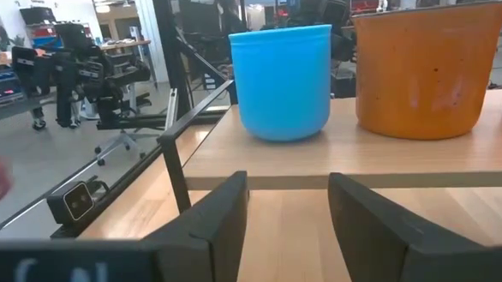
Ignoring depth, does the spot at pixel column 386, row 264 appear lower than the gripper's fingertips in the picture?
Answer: yes
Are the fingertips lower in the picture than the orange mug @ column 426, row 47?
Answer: yes
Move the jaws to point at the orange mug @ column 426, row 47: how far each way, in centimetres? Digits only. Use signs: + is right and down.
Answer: (+10.5, -5.2)
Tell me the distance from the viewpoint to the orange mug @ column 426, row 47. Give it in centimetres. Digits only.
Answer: 19.2
